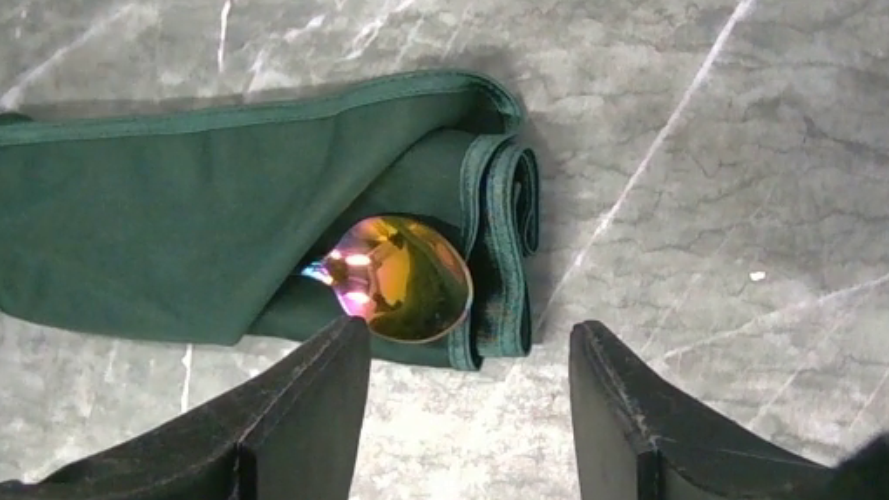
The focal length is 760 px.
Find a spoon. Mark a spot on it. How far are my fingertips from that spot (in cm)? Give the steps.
Where the fingertips would meet: at (469, 335), depth ~ 14.9 cm
Spoon: at (394, 270), depth ~ 24.6 cm
Forward = object depth - fingertip depth = 24.6 - 14.9 = 9.7 cm
Right of the fingertips ~ -2.8 cm
Down from the fingertips ~ -0.9 cm
Distance = sqrt(forward**2 + right**2 + down**2) = sqrt(9.7**2 + (-2.8)**2 + (-0.9)**2) = 10.1 cm
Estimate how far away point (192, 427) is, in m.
0.09
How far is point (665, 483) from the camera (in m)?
0.07
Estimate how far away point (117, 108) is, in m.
0.32
